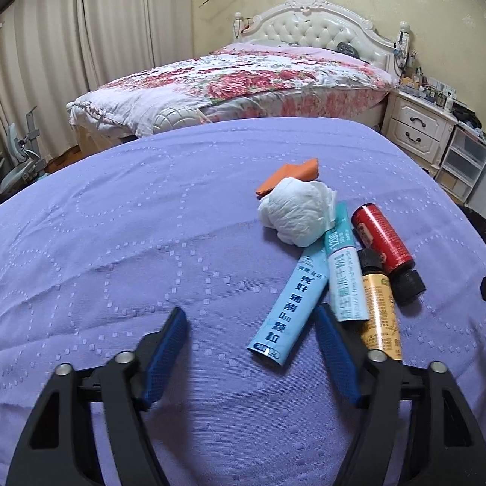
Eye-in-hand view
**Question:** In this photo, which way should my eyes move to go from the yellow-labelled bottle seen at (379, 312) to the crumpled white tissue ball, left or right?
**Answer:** Left.

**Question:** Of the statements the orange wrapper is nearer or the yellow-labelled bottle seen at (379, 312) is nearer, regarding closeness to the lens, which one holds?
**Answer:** The yellow-labelled bottle is nearer.

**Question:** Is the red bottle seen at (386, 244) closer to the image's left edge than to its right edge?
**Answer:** No.

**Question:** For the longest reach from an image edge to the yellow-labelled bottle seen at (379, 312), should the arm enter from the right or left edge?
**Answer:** Left.

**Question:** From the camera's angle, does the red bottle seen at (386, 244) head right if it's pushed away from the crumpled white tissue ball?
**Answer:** Yes.

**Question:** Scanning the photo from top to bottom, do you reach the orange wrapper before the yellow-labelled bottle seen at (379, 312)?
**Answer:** Yes.

